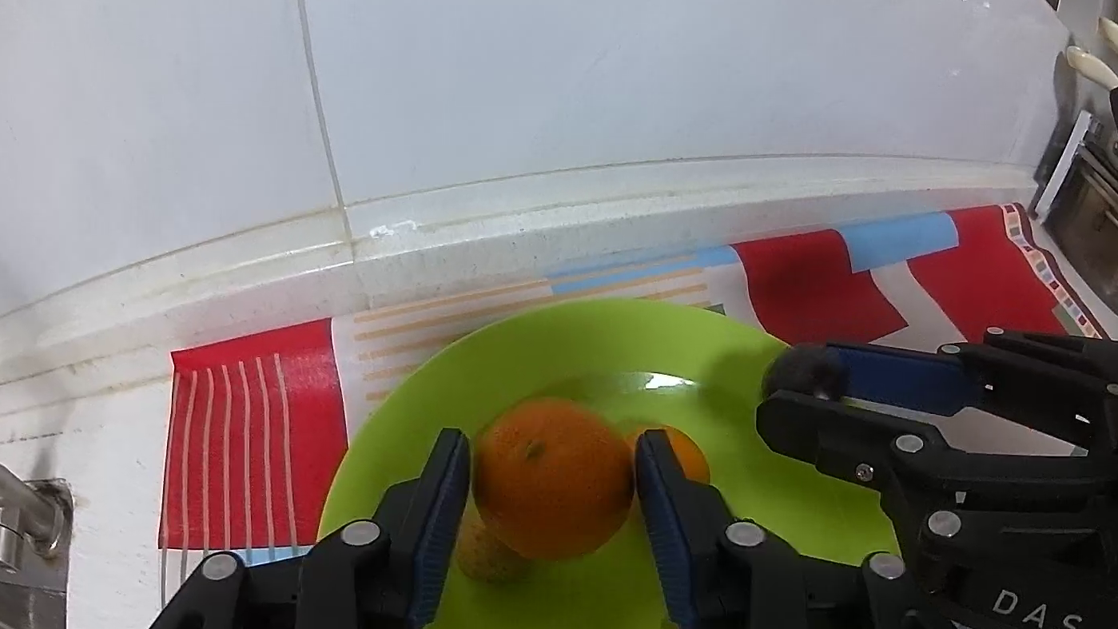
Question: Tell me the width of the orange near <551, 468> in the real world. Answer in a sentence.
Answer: The orange near <551, 468> is roughly 1.4 inches across.

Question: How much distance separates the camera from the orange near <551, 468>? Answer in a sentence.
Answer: The distance between the camera and the orange near <551, 468> comes out to 3.9 inches.

